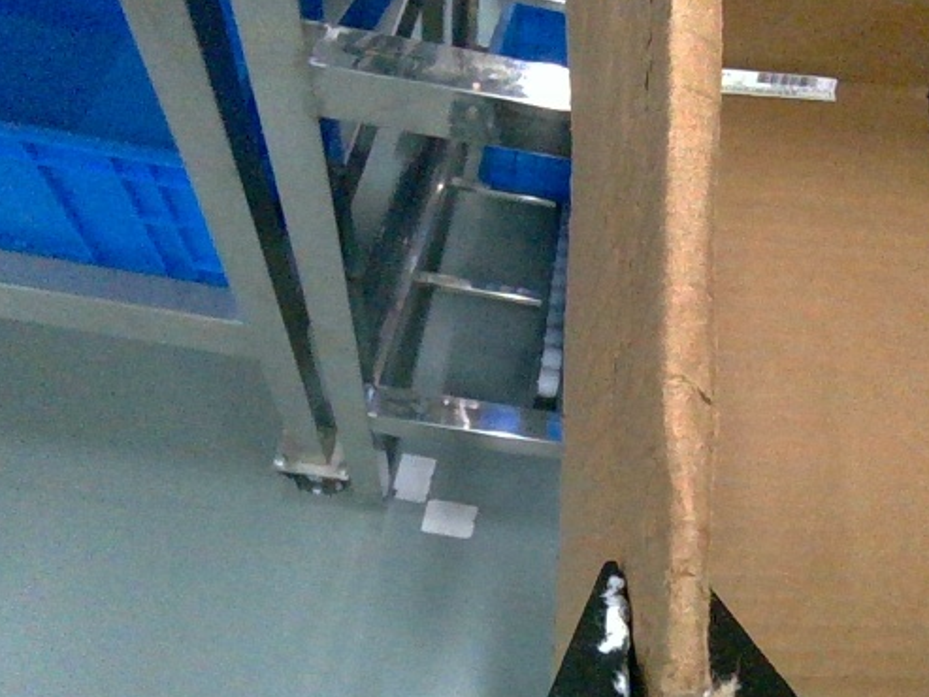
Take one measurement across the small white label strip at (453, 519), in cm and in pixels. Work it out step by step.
Physical size ≈ 6.7 cm
Endpoints: (424, 514), (474, 523)
Apparent size = √((474 − 424)² + (523 − 514)²) = 51 px
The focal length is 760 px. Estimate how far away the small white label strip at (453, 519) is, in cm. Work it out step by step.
Depth = focal length × physical size / apparent size = 760 × 6.7 / 51 = 99.8 cm
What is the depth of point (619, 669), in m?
0.073
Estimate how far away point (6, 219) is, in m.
0.637
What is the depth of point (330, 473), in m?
0.902
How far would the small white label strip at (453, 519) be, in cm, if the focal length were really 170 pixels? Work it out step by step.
Depth = focal length × physical size / apparent size = 170 × 6.7 / 51 = 22.3 cm
